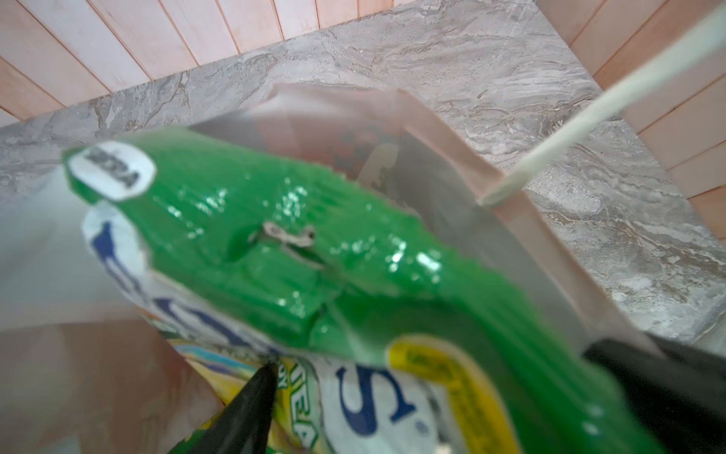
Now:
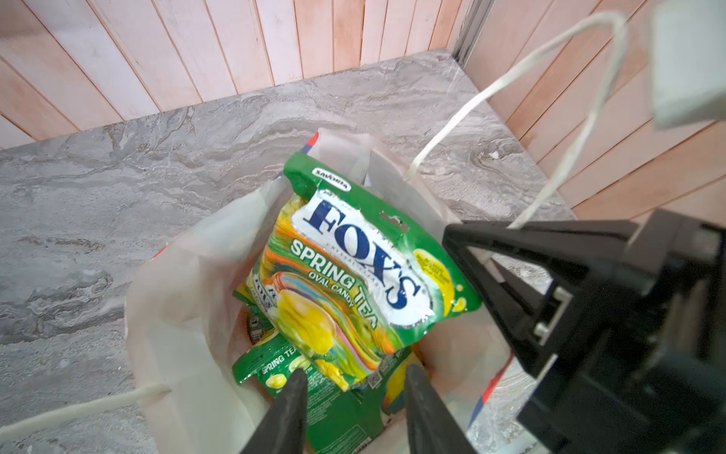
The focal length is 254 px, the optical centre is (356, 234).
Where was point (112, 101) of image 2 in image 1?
[92, 68]
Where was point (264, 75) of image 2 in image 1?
[269, 26]
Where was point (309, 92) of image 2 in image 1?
[326, 46]
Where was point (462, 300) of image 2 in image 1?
moved
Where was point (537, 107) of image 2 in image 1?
[651, 50]
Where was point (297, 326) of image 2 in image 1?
out of view
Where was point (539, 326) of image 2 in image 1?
moved
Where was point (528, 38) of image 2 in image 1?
out of view
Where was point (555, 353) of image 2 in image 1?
moved
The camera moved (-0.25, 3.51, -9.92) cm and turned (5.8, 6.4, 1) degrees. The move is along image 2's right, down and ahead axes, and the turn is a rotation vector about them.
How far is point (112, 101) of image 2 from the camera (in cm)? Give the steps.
Same point in image 1: (92, 68)
Lens distortion: small, but non-square pixels can throw off triangulation
Depth by eye ≈ 44.9 cm
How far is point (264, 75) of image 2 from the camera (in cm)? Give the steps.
Same point in image 1: (269, 26)
Lens distortion: small, but non-square pixels can throw off triangulation
Depth by eye ≈ 52.2 cm
